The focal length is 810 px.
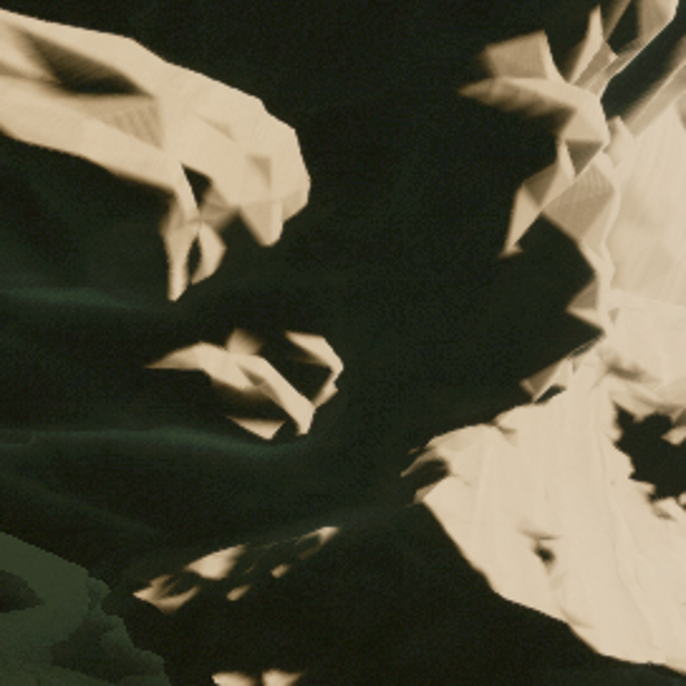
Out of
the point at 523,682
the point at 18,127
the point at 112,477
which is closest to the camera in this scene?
the point at 18,127

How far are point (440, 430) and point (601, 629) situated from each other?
6.06 m

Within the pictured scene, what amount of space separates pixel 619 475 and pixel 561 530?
4473 millimetres

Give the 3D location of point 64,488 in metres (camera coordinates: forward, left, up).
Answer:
(17.80, 5.62, -3.00)

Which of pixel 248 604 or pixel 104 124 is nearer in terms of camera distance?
pixel 104 124

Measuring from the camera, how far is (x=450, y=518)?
1391 centimetres

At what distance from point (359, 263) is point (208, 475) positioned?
5.72 metres

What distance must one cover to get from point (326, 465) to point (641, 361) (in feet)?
28.2

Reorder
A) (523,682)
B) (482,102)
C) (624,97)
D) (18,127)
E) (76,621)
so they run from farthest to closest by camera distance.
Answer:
1. (76,621)
2. (624,97)
3. (482,102)
4. (523,682)
5. (18,127)

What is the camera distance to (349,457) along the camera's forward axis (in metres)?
18.6

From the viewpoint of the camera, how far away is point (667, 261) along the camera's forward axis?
89.3 ft

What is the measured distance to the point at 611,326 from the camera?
55.0 feet

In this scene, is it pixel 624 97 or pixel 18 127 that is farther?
pixel 624 97

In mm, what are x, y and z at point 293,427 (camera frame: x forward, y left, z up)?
(15179, 805, -1551)

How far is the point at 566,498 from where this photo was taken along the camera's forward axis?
15.4 metres

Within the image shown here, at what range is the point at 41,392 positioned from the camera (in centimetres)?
1499

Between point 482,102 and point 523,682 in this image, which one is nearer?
point 523,682

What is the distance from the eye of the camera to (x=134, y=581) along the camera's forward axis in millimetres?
16035

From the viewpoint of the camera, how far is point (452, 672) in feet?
41.5

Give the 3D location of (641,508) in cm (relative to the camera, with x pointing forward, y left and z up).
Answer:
(1745, -678, -372)

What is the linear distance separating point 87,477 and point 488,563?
8.73m

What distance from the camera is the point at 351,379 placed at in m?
17.6

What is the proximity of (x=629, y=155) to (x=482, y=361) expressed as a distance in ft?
27.9
